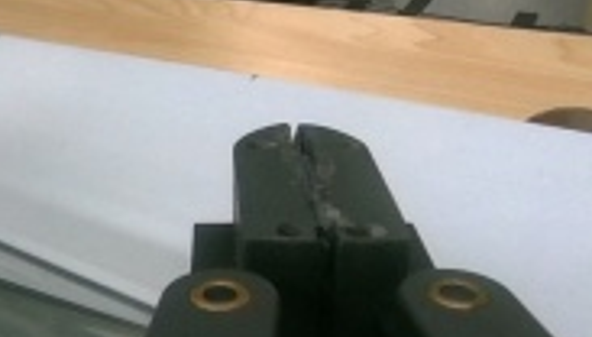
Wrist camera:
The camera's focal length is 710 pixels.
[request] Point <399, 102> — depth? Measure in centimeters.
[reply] 33.2cm
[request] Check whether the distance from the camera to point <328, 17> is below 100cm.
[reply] Yes
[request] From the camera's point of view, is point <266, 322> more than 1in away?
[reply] Yes
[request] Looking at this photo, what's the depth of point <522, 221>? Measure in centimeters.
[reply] 26.7cm
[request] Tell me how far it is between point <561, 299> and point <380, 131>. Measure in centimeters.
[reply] 11.3cm
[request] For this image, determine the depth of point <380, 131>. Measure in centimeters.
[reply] 32.0cm
